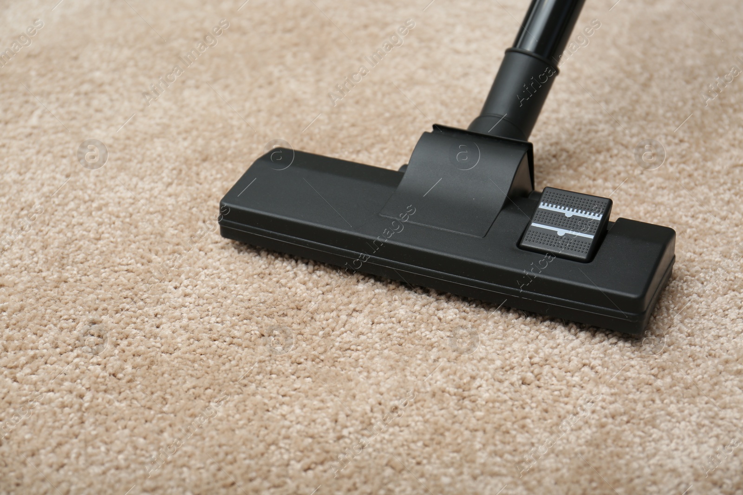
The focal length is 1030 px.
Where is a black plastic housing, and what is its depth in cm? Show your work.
Pixel: (442, 257)
Endpoints: (226, 194), (657, 290)
Size in pixels = sqrt((657 - 226)**2 + (290 - 194)**2) = 442 px
Physical size ~ 25.4 cm
Distance = focal length * physical size / size in pixels = 1030 * 25.4 / 442 = 59.2 cm
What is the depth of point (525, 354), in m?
0.57
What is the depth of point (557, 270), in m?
0.57
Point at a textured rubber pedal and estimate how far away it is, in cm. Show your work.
Pixel: (568, 224)
Endpoints: (522, 237), (611, 211)
Size in pixels = sqrt((611 - 522)**2 + (237 - 211)**2) = 93 px
Physical size ~ 5.2 cm
Distance = focal length * physical size / size in pixels = 1030 * 5.2 / 93 = 57.6 cm
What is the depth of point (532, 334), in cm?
58.2
